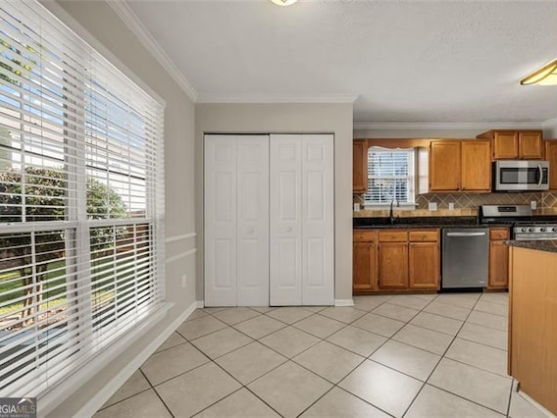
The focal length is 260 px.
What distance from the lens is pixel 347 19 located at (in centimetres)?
173

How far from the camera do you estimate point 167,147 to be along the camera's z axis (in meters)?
2.35

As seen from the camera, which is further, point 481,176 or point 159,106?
point 481,176

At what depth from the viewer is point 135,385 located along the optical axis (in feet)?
5.61

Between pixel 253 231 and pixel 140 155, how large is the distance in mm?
1455

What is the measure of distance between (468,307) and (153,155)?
371cm

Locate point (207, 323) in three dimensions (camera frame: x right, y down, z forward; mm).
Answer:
(-715, 1160, 2625)

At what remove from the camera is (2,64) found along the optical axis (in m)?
1.06

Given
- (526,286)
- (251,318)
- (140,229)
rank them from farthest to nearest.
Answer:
(251,318) > (140,229) > (526,286)

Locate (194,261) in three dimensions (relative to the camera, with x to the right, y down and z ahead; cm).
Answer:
(-96, 61, 300)

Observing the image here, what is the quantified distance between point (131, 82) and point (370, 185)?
11.1 feet

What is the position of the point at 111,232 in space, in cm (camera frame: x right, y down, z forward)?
(-106, 15, 168)

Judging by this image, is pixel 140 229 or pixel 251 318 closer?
pixel 140 229

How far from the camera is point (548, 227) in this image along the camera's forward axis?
338cm

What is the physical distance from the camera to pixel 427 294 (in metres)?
3.36

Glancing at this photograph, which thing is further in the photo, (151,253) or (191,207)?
(191,207)

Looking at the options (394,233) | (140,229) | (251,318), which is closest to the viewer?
(140,229)

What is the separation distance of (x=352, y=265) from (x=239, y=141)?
206 cm

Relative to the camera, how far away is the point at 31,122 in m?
1.18

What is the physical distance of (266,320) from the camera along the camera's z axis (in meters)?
2.66

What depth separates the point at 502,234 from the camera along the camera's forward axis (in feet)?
11.2

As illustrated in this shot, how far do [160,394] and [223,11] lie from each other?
249 cm

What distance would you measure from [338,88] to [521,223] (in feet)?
10.7
